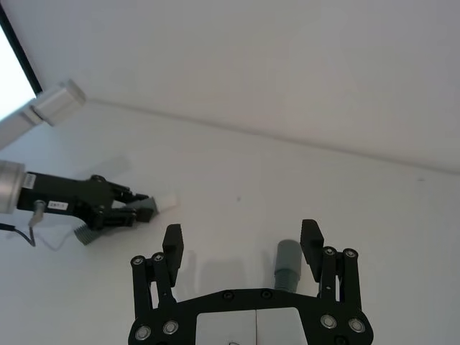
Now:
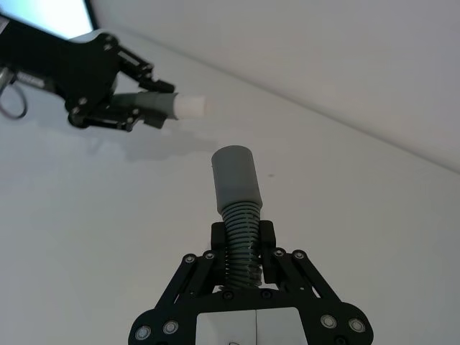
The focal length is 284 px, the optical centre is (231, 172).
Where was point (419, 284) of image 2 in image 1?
[394, 270]
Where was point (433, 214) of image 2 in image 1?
[392, 211]
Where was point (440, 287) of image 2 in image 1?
[411, 269]
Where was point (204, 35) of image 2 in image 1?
[173, 90]
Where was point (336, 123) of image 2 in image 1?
[299, 149]
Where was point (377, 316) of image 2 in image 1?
[365, 304]
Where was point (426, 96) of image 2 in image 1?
[365, 117]
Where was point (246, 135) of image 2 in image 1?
[223, 169]
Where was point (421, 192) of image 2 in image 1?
[379, 195]
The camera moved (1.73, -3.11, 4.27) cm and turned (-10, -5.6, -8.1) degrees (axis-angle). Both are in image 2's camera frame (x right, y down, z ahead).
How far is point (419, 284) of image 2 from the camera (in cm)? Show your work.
In image 1: (394, 270)
Lens distortion: small
With the camera's turn undone = (394, 270) rotated by (10, 5.6, 8.1) degrees = (411, 245)
Parallax in y = 245 - 284 = -39 px
Pixels from centre = 245 - 172 = 73 px
Depth = (focal length * move down - pixels from centre * move ahead) / parallax = (284 * (-3.11) - 73 * 4.27) / (-39) = (-883.24 - 311.71) / (-39) = -1194.95 / (-39) = 30.6 cm
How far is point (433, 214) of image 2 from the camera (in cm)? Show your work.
In image 1: (392, 211)
Lens distortion: small
With the camera's turn undone = (392, 211) rotated by (10, 5.6, 8.1) degrees = (424, 187)
Parallax in y = 187 - 214 = -27 px
Pixels from centre = 187 - 172 = 15 px
Depth = (focal length * move down - pixels from centre * move ahead) / parallax = (284 * (-3.11) - 15 * 4.27) / (-27) = (-883.24 - 64.05) / (-27) = -947.29 / (-27) = 35.1 cm
